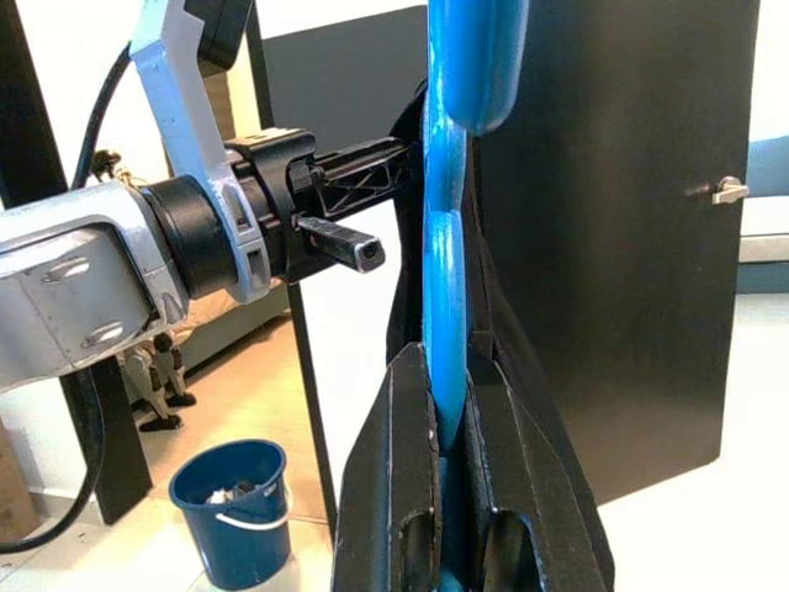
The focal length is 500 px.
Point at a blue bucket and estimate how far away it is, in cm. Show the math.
Position in the image: (241, 519)
Edges: (192, 536), (285, 493)
Apparent span = √((285 - 192)² + (536 - 493)²) = 102 px
Physical span ≈ 21.0 cm
Depth = focal length × physical span / apparent span = 500 × 21.0 / 102 = 102.9 cm
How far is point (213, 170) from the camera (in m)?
0.203
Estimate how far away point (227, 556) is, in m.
1.046
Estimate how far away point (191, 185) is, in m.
0.200
